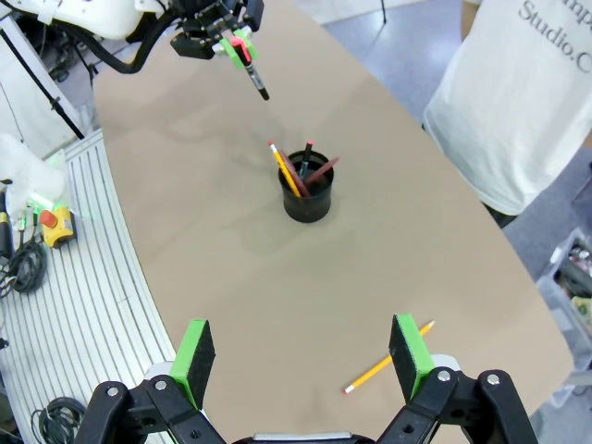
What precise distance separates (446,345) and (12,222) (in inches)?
42.94

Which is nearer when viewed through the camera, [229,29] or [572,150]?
[229,29]

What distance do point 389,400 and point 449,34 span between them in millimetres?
2587

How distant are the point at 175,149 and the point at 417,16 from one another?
8.023ft

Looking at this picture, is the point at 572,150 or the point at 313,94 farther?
the point at 313,94

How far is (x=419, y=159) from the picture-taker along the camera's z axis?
605mm

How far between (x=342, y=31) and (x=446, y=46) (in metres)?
0.766

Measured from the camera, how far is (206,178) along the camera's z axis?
0.612m

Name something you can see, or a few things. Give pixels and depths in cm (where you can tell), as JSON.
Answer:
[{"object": "yellow pencil", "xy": [368, 375], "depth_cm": 47.2}, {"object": "black mesh pen holder", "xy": [307, 195]}]

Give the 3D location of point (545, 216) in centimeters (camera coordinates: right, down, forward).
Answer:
(140.8, -7.7, 153.6)

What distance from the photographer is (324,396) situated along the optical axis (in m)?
0.470

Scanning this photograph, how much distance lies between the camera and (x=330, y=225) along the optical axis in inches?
22.33

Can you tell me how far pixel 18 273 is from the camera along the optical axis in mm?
681

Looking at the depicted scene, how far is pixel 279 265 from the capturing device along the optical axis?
0.547 metres

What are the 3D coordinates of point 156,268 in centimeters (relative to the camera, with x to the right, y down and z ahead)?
(-24.5, 6.7, 55.5)

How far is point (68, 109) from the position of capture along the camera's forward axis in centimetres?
171.9

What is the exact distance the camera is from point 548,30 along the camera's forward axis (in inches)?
13.82

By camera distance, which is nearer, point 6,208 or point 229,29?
point 229,29
